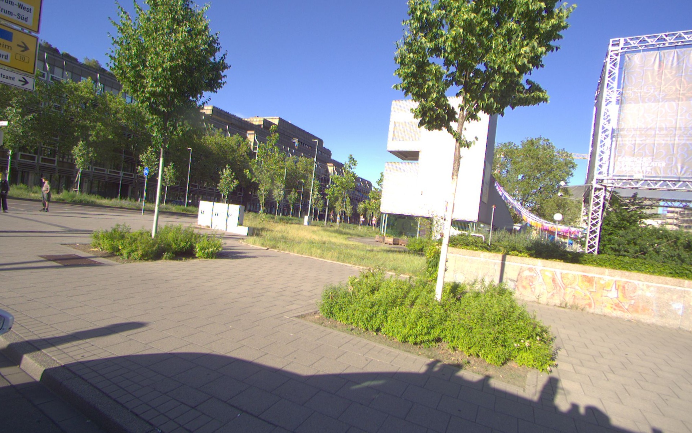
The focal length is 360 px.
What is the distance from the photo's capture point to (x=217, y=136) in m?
70.4

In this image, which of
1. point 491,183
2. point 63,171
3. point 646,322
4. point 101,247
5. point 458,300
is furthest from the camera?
point 63,171

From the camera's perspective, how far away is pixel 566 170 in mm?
66788

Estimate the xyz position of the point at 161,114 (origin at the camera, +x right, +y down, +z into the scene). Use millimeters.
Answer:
(-4523, -2614, 8653)

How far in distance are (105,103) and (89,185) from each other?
826 inches

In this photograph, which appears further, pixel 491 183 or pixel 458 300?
pixel 491 183

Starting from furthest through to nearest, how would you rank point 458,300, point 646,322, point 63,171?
point 63,171, point 646,322, point 458,300

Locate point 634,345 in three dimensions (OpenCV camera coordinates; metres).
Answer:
(4.31, 1.72, 5.34)

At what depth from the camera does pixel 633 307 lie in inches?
280

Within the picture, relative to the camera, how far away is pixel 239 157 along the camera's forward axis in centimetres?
7765

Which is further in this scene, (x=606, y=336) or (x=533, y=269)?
(x=533, y=269)

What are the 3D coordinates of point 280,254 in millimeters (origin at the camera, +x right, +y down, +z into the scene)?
(-2098, 844, 11138)

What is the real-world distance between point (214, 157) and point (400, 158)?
145 ft

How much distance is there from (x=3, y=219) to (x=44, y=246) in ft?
21.1

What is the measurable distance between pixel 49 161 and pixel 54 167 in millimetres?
987

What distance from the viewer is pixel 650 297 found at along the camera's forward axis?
6.97m

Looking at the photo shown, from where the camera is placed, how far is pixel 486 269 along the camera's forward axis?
8.48m

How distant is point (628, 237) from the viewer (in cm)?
1284

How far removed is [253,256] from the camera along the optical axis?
9897 millimetres

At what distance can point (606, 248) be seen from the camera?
13826mm

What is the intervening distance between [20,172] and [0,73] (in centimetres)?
6349

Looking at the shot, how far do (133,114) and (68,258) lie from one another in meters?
55.7
